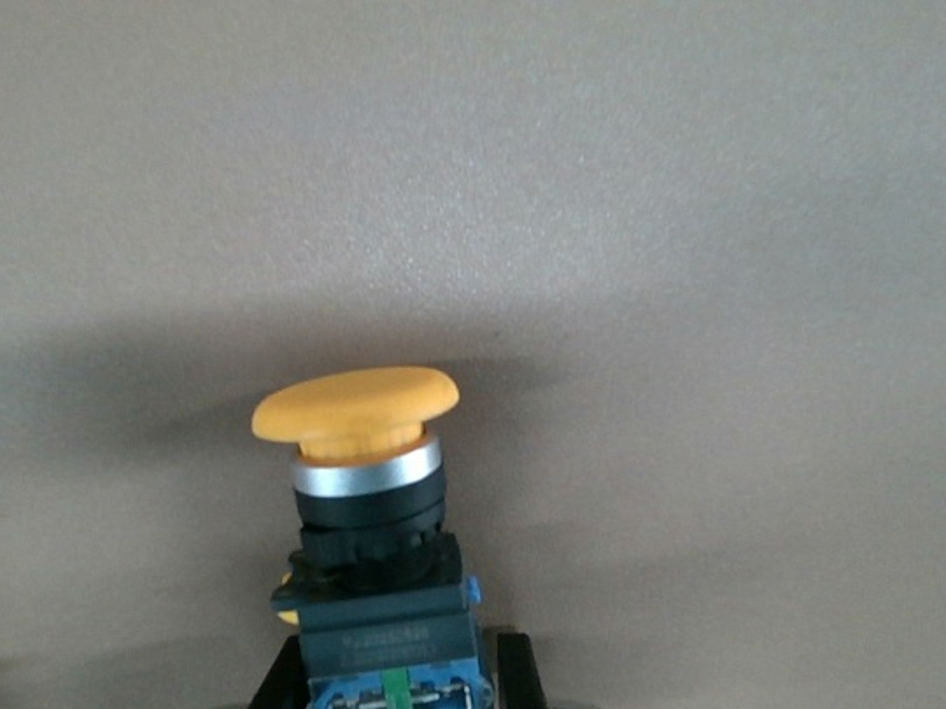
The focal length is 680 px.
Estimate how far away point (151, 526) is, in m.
0.152
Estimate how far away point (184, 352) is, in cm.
14.6
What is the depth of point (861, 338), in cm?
15.5
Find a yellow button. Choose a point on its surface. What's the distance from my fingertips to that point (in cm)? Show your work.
Where the fingertips would meet: at (407, 669), depth ≈ 16.4 cm
Yellow button: at (356, 415), depth ≈ 13.1 cm
Ahead = object depth − fingertip depth = 13.1 − 16.4 = -3.3 cm
Right of the fingertips ≈ -0.8 cm
Down from the fingertips ≈ -6.1 cm
Distance = √(ahead² + right² + down²) = √((-3.3)² + (-0.8)² + (-6.1)²) = 7.0 cm
